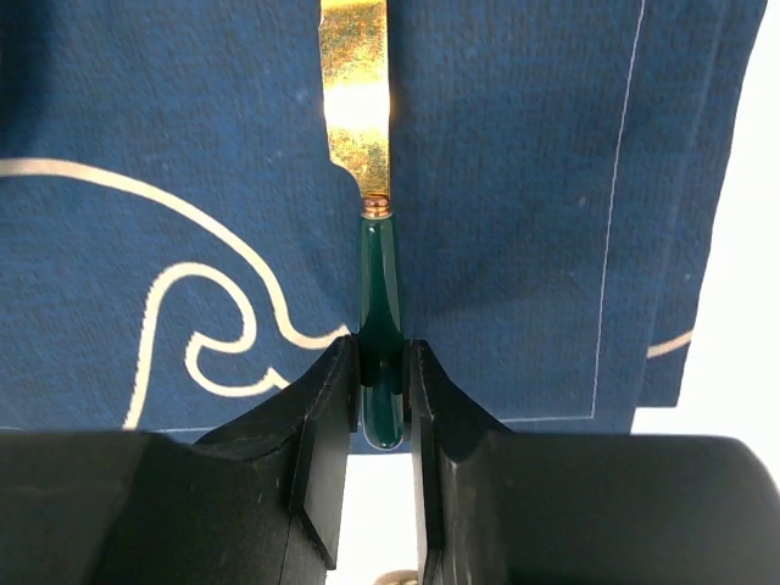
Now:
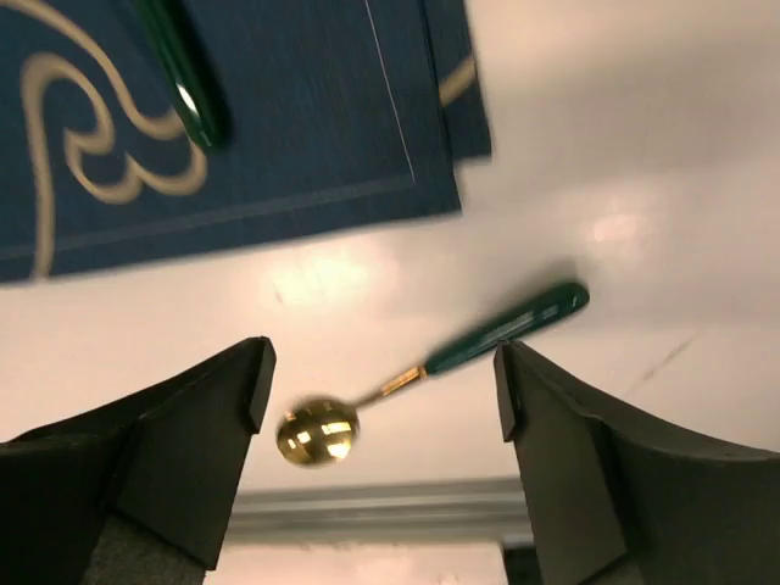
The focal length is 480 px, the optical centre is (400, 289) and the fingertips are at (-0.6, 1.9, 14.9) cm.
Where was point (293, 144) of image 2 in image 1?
[471, 372]
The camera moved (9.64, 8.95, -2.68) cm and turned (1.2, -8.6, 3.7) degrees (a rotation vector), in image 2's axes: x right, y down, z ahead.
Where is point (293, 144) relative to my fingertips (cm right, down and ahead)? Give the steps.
Match in image 1: (471, 372)
Lens distortion: small
With the camera's turn undone = (471, 372) rotated by (-1.2, 8.6, -3.7) degrees = (553, 378)
Parallax in x = 553 - 293 = 260 px
Pixels from centre = 553 - 400 = 153 px
Depth = (focal length * move right - pixels from centre * move ahead) / parallax = (480 * 9.64 - 153 * (-2.68)) / 260 = (4627.2 - (-410.04)) / 260 = 5037.24 / 260 = 19.4 cm
Right of the camera = (x - centre x) * depth / focal length = (293 - 400) * 19.4 / 480 = -4.3 cm
Down from the camera = (y - centre y) * depth / focal length = (144 - 289) * 19.4 / 480 = -5.9 cm
From the fingertips = (right, down, depth) - fingertips = (-4.3, -5.9, 19.4) - (-0.6, 1.9, 14.9) = (-3.7, -7.8, 4.5) cm
Would the fingertips close on that exact spot? no
